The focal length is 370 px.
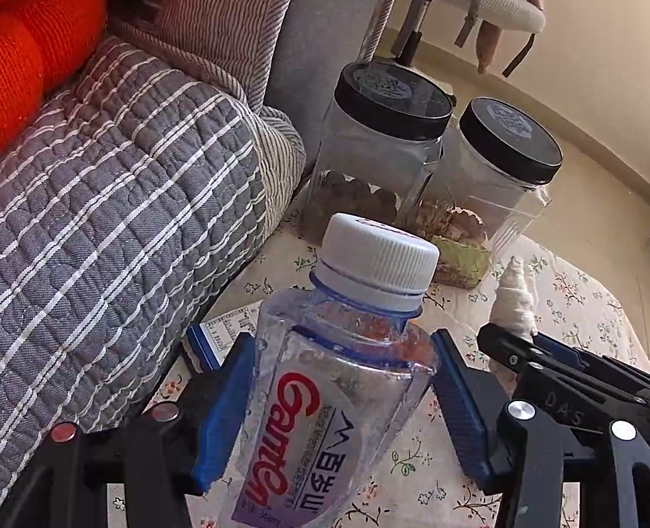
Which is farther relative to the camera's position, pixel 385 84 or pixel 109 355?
pixel 385 84

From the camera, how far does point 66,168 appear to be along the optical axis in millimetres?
168

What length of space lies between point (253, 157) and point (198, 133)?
0.154ft

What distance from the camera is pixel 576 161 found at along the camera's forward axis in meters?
1.260

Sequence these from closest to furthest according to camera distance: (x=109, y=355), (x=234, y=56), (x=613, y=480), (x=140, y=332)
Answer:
(x=613, y=480)
(x=109, y=355)
(x=140, y=332)
(x=234, y=56)

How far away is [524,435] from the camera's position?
64mm

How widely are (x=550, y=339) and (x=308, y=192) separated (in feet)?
0.733

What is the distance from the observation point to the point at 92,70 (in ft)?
0.678

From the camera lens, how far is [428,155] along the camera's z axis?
0.867 ft

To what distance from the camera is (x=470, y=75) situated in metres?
1.412

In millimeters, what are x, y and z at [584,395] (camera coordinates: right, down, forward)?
(102, 54, 112)

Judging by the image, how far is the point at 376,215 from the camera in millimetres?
314

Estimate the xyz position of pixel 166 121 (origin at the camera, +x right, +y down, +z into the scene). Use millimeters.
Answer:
(-102, -89, 205)

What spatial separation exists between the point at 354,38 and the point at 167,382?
355 mm

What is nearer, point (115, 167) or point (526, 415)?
point (526, 415)

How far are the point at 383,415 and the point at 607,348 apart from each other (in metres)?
0.420

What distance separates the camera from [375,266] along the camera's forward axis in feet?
0.318

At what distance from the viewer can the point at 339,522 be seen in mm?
206

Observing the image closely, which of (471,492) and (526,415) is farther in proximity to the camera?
(471,492)

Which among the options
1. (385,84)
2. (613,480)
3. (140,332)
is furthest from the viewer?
(385,84)

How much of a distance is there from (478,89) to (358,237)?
1.653 metres

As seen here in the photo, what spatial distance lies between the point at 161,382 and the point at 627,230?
5.009ft

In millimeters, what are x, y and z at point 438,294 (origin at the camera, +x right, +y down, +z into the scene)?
(109, 29, 342)
